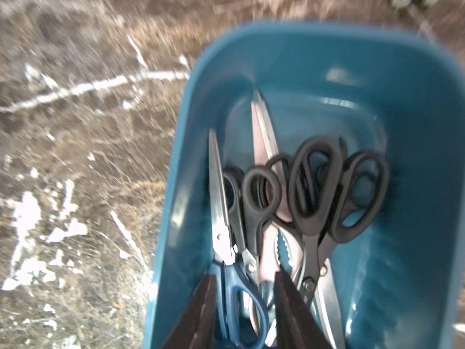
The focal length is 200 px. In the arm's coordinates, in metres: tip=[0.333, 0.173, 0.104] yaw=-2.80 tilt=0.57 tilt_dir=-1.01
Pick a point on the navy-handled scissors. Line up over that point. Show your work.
Navy-handled scissors: at (232, 280)
Where the gripper would land: (258, 251)
Offset right in the image ≈ -0.021 m
Offset up in the image ≈ -0.022 m
Image right, in the arm's axes = (cos(yaw), sin(yaw)) = (cos(-2.80), sin(-2.80)) = (-0.942, -0.335)
Image up, in the arm's axes = (-sin(yaw), cos(yaw)) = (0.335, -0.942)
Move = offset right * image right + offset up * image up = -0.021 * (-0.942, -0.335) + (-0.022) * (0.335, -0.942) = (0.012, 0.028) m
Target = tip + move = (0.333, 0.173) + (0.012, 0.028) = (0.345, 0.201) m
Length of the move = sqrt(0.012^2 + 0.028^2) = 0.030 m
Lined up to begin with (within 0.02 m)? 0.030 >= 0.02, so no
